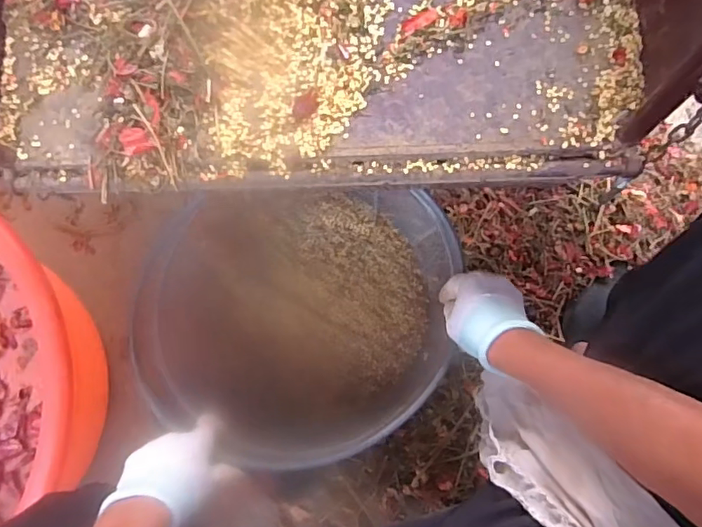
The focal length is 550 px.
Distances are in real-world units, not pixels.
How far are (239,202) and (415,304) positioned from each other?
0.972 ft

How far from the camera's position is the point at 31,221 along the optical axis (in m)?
0.949

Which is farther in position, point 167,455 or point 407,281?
point 407,281

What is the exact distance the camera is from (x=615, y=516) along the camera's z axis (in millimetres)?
389

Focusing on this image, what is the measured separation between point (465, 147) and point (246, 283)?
1.492 feet

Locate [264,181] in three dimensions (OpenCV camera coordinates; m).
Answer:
(-0.072, -0.069, 0.464)

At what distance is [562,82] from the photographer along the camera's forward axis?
43.5 centimetres

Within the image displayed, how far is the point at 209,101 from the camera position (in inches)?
18.45

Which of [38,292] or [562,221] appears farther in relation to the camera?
[562,221]

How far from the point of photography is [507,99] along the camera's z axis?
0.438m

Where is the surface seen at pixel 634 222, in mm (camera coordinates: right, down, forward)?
(404, -58, 757)

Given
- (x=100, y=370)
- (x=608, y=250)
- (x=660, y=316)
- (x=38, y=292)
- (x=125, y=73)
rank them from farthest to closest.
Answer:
(x=100, y=370) > (x=608, y=250) > (x=38, y=292) > (x=125, y=73) > (x=660, y=316)

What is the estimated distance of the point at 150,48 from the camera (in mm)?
473

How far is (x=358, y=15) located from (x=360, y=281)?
0.377 metres

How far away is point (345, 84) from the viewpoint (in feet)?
1.489

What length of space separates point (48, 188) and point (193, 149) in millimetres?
138

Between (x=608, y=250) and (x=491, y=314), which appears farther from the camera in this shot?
(x=608, y=250)

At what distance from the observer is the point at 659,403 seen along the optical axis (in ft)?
1.165

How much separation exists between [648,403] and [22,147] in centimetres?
53.8

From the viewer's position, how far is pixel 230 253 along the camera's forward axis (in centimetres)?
81.3

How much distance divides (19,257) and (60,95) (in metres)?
0.275

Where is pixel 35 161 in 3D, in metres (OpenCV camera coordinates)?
(-0.271, -0.088, 0.485)

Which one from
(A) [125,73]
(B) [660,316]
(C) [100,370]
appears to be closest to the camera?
(B) [660,316]
